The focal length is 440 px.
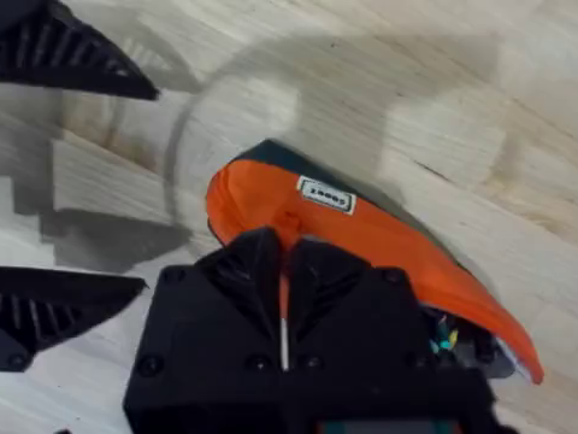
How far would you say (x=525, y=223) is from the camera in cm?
31.6

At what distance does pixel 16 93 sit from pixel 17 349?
7.07 inches

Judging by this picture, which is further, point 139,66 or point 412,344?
point 139,66

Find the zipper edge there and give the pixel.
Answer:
(284, 241)

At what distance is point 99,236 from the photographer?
319 mm

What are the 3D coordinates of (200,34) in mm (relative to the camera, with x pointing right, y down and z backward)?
(-58, -119, -283)

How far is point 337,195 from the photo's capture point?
0.885 feet

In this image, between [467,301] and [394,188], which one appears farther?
[394,188]

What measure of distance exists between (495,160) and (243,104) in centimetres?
17.6

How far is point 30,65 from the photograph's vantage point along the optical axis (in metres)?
0.195

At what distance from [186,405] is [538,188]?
29.5 cm

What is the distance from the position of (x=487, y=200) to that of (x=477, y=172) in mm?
21

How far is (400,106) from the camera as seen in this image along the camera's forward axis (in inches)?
11.61

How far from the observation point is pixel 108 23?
282 mm

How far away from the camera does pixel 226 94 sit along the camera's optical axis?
0.293m

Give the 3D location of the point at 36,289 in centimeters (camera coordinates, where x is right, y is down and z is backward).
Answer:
(-12.4, 3.6, -21.5)

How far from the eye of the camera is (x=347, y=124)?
11.74 inches

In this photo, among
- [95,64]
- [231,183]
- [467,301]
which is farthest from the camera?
[231,183]
